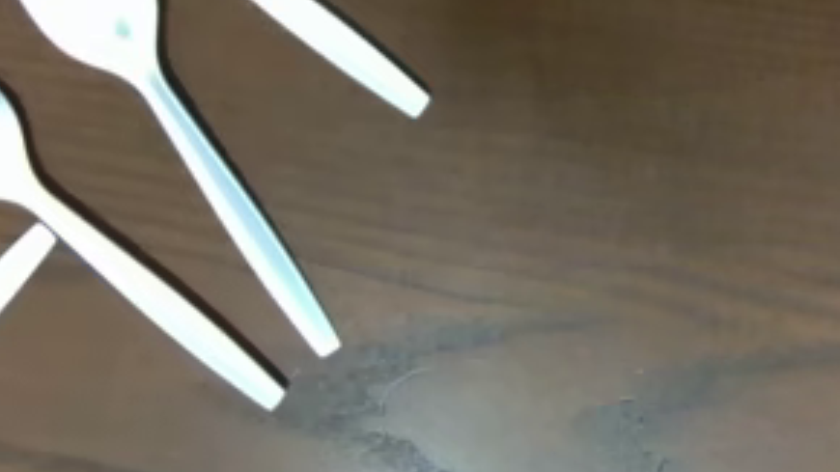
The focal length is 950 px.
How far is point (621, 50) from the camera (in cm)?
28.4
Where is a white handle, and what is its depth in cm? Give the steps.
Location: (244, 218)
Opposite edges: (148, 77), (331, 351)
Apparent size = √((331 − 148)² + (351 − 77)²) = 329 px
Actual size ≈ 10.1 cm
Depth = focal length × actual size ÷ apparent size = 950 × 10.1 ÷ 329 = 29.2 cm
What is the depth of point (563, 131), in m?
0.286
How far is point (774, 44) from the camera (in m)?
0.283
